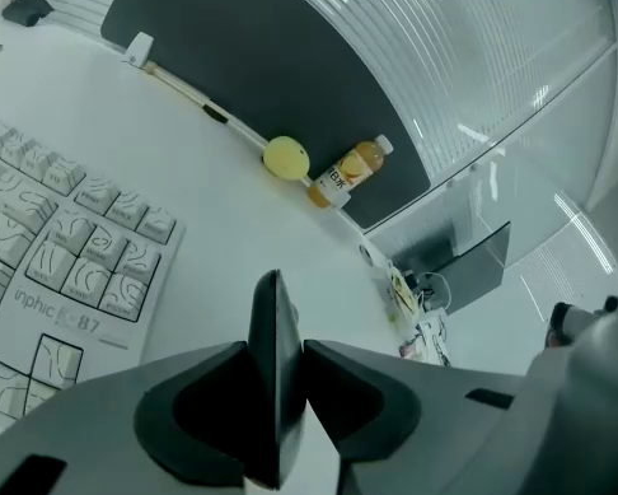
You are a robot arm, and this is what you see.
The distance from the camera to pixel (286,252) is 23.3 centimeters.
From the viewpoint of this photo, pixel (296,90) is 27.2 centimeters away.
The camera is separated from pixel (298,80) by 25.9 centimeters.
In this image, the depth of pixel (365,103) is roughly 30.4 centimeters.
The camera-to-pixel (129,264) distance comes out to 7.6 centimeters.
